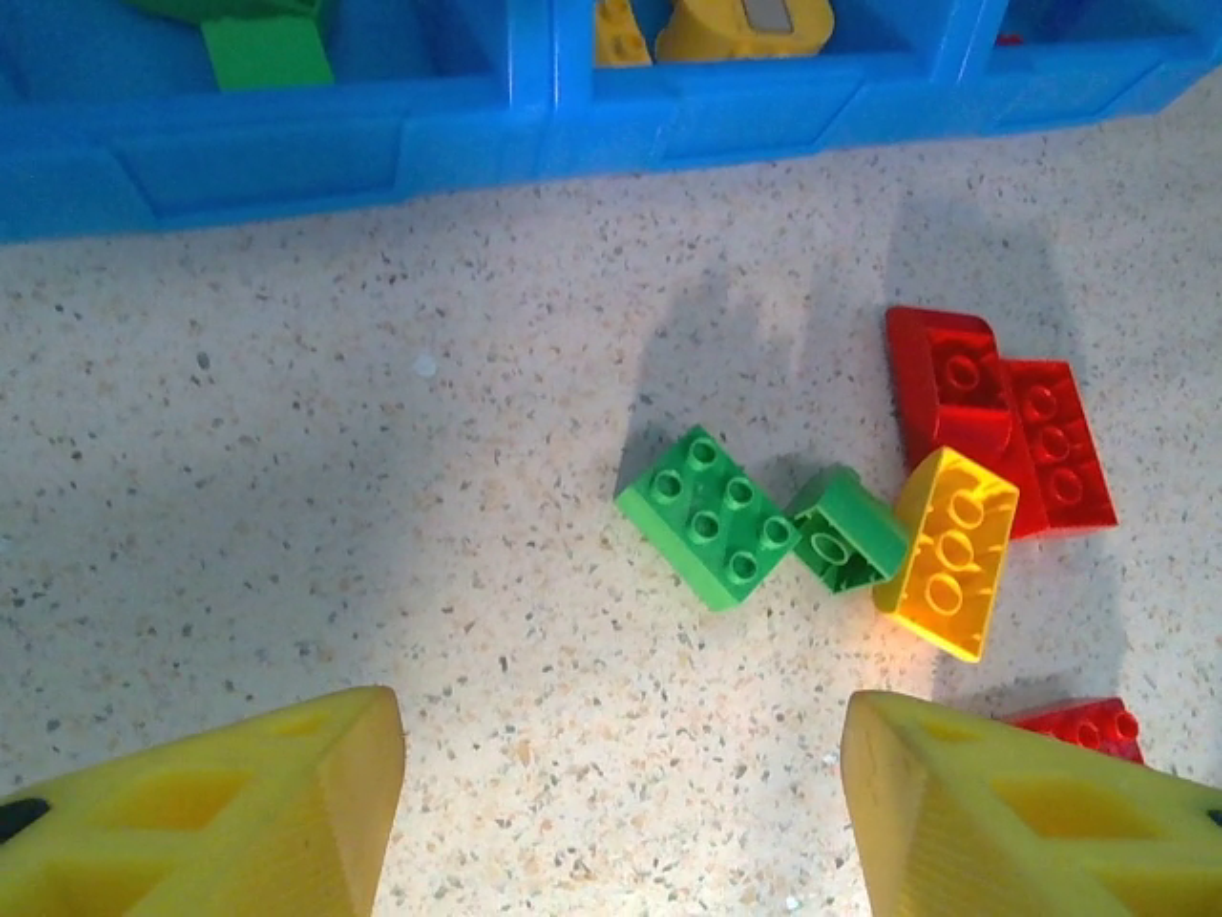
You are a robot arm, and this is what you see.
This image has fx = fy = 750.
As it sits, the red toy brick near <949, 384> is 2.3 centimeters tall.
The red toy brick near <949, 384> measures 3.7 centimeters across.
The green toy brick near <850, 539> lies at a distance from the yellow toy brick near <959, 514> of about 5.6 centimeters.
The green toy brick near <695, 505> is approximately 4.6 centimeters in width.
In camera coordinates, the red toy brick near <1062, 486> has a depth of 26.2 centimeters.
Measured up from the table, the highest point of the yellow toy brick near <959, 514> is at 2.3 centimeters.
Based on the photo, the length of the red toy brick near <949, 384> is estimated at 5.3 centimeters.
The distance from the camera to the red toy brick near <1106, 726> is 23.1 centimeters.
